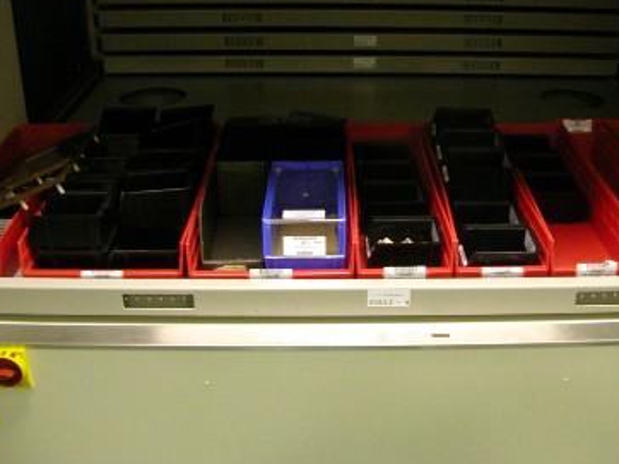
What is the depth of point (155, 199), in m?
1.470
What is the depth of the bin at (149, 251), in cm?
144.4
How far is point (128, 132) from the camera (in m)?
1.741
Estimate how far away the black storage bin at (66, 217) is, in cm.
141.7
